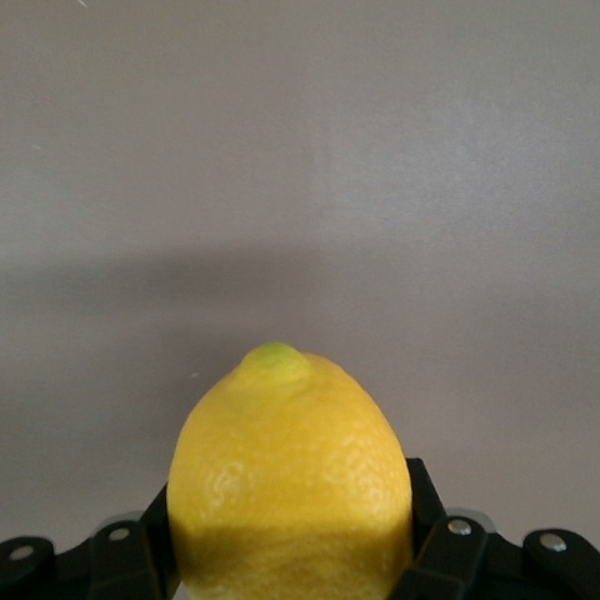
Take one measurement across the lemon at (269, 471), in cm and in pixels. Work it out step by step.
Actual span ≈ 6.1 cm
Edges: (170, 471), (406, 471)
Span in pixels = 406 − 170 = 236 px
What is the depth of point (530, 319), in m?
0.29
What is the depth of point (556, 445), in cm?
30.4
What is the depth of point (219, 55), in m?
0.26
